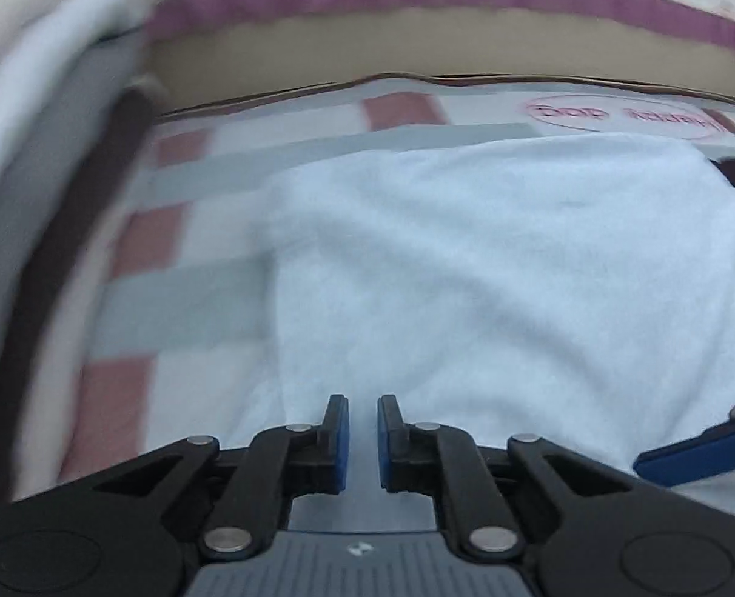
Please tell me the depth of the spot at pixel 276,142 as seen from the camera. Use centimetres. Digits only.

35.2

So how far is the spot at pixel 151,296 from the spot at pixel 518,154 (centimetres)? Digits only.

23.4

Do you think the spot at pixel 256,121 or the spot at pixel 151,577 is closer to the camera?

spot at pixel 151,577

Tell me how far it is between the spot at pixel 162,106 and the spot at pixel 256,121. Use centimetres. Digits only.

9.4

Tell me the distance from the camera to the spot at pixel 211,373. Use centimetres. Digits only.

21.0

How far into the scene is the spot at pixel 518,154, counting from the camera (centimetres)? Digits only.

25.6

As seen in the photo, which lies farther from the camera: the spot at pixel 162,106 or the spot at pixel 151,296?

spot at pixel 162,106

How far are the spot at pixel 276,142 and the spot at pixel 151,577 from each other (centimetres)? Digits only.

34.9

